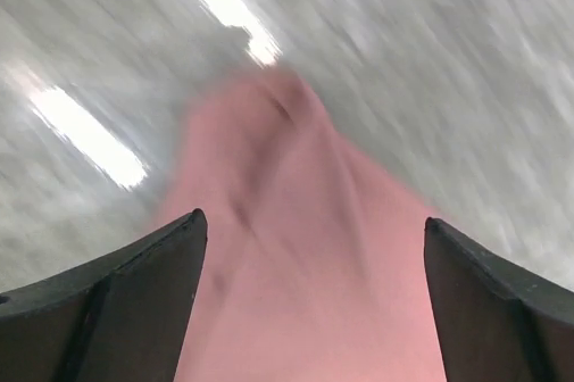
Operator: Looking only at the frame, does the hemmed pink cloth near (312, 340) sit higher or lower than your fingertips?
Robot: lower
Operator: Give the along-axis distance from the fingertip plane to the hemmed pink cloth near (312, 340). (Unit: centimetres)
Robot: 2.2 cm
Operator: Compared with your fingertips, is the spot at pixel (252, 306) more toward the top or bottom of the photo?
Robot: bottom
